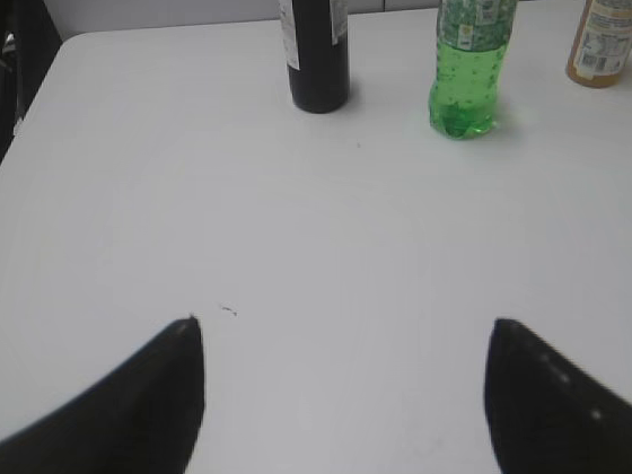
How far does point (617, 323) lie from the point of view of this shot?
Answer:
35.5 centimetres
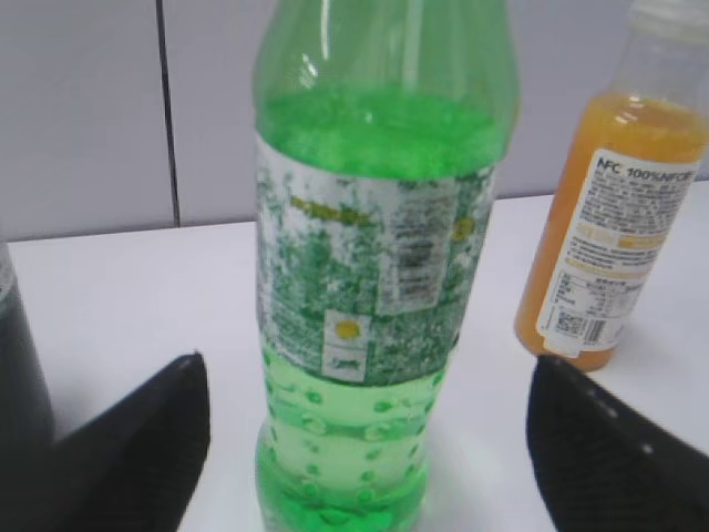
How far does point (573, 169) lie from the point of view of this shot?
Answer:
24.0 centimetres
